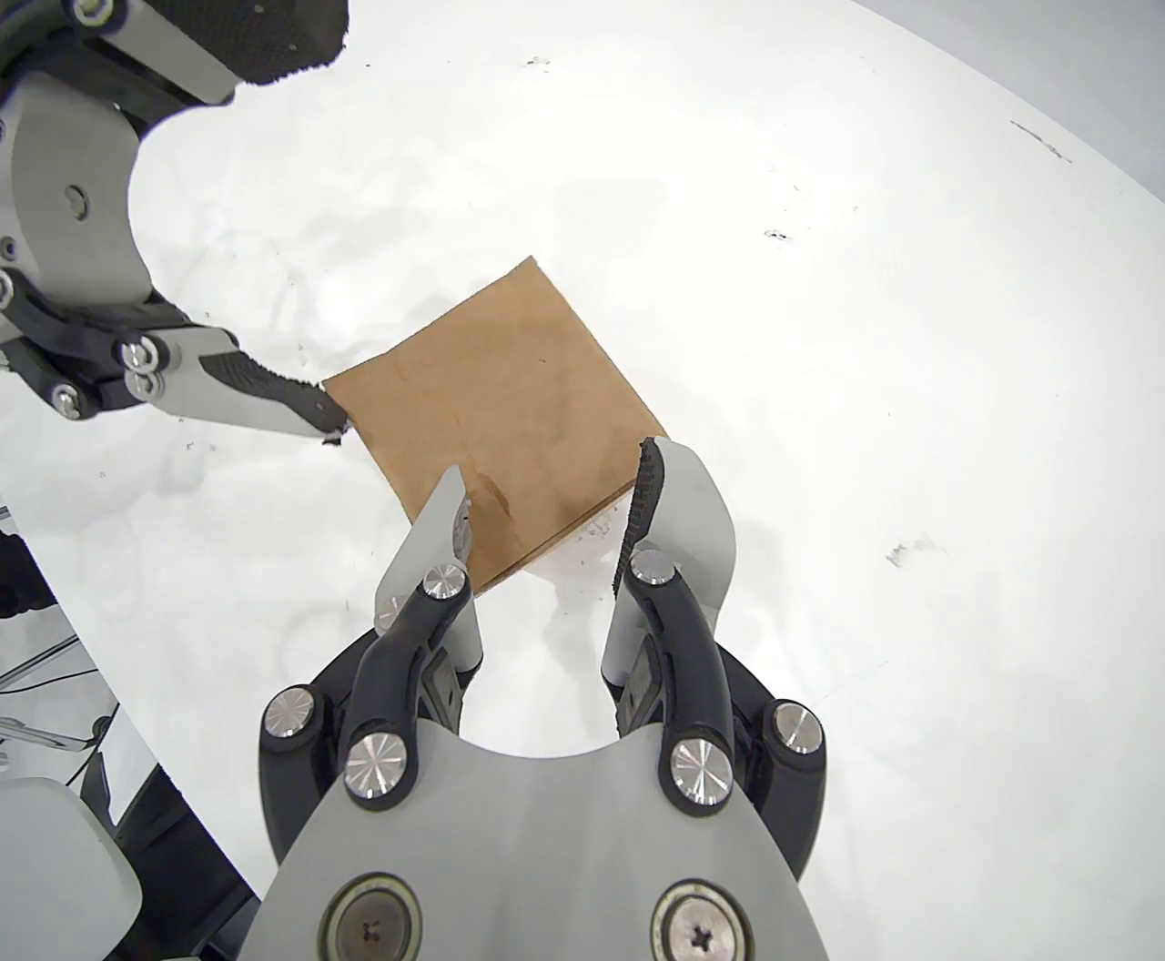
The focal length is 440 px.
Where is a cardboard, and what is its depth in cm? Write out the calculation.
Pixel: (507, 391)
Edge pixels: (396, 492), (604, 353)
Size in pixels = √((604 - 396)² + (492 - 353)²) = 250 px
True size ≈ 7.3 cm
Distance = focal length × true size / size in pixels = 440 × 7.3 / 250 = 12.8 cm
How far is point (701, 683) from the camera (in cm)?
6.4
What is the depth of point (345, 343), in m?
0.248
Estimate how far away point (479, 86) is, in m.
0.250
